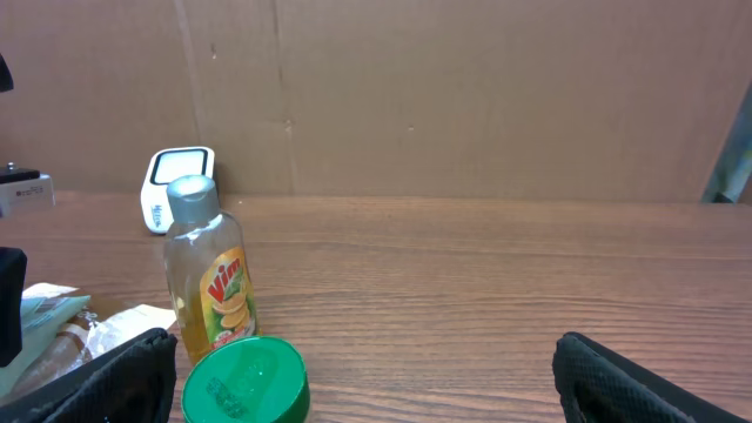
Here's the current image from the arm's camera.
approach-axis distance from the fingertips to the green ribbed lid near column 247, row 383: 76 mm.
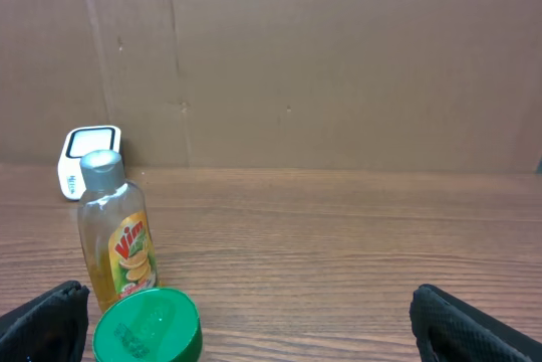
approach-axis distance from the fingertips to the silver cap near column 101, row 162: 162 mm.
